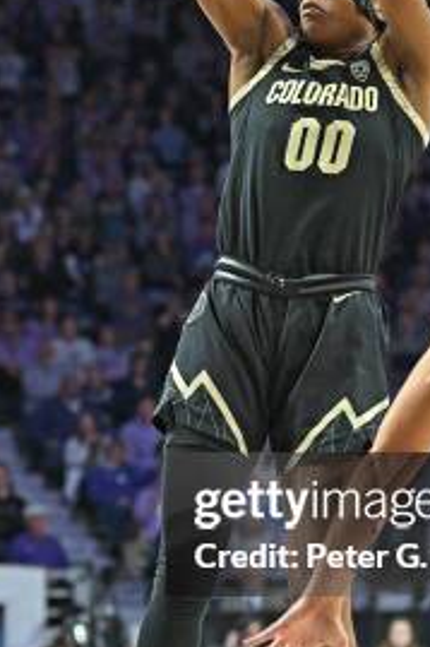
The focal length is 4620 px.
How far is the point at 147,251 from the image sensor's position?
42.8 m

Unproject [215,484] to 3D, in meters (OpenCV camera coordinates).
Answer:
(0.00, 0.40, 11.51)

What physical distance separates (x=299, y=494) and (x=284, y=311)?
1.62ft

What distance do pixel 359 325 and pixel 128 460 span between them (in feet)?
86.5

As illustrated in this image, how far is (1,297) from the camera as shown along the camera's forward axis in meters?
42.2

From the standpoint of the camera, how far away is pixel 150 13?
49139 millimetres

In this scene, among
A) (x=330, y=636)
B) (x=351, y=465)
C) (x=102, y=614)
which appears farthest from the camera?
(x=102, y=614)

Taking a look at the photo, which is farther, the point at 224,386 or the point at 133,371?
the point at 133,371

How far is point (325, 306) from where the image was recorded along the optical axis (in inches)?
459

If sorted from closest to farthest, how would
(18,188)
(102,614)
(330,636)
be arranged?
(330,636) < (102,614) < (18,188)

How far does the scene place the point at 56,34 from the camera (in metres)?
48.3

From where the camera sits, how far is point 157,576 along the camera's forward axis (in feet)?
38.0

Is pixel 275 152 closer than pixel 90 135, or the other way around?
pixel 275 152

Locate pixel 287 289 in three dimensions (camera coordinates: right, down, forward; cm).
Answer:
(18, -8, 1166)

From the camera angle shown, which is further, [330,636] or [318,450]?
[318,450]

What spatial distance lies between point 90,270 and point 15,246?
0.73 metres

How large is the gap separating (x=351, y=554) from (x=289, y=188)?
244 cm

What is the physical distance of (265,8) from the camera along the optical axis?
39.5ft

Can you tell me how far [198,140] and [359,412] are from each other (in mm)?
34154

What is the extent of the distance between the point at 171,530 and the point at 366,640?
22323 mm

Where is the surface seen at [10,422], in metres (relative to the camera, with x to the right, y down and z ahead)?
(-1.83, 0.88, 41.56)

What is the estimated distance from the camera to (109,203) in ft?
144

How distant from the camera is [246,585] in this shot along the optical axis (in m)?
30.5
